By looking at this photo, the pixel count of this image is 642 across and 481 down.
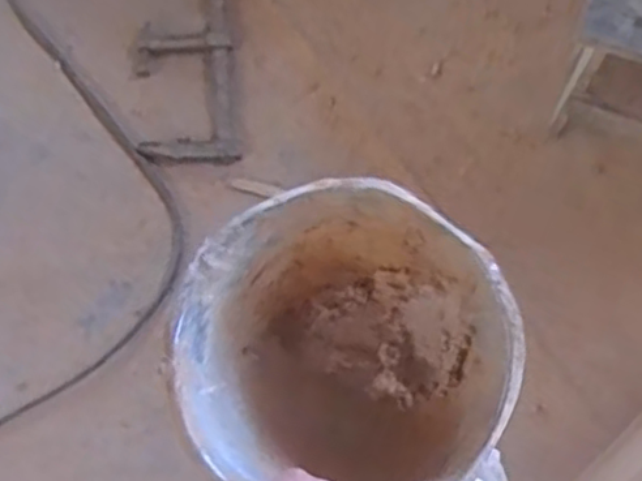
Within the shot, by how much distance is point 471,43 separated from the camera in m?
1.531

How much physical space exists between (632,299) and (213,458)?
103.4 centimetres

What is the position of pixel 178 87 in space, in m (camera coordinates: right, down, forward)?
(-0.245, -0.258, 1.525)

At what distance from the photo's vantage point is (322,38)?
1.552 meters

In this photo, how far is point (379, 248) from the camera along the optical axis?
1.573ft

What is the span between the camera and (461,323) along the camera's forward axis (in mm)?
465

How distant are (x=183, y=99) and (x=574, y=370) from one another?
2.643 ft

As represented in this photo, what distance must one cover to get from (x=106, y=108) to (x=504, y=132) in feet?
2.226

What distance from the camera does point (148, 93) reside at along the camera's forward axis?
152.4cm

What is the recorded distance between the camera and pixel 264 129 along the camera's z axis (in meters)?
1.496

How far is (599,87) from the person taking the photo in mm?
1484

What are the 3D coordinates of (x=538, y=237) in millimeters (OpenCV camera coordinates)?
(363, 0, 1397)

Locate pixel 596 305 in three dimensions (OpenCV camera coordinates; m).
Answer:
(0.439, 0.106, 1.318)

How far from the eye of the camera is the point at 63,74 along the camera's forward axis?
1531 millimetres

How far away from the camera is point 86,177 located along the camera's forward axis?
1.443 meters
